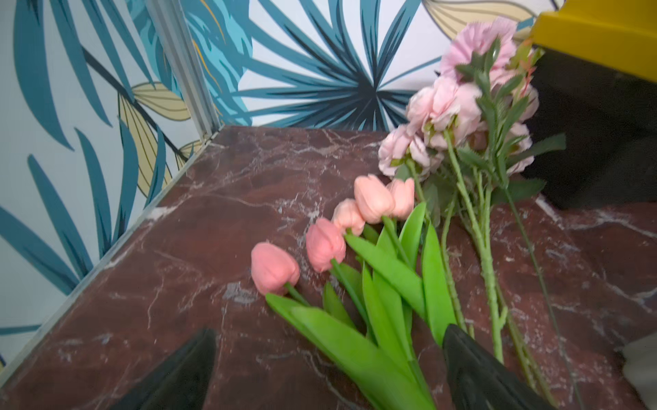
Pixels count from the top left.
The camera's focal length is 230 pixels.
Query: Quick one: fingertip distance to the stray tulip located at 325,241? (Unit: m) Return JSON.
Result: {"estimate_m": 0.103}
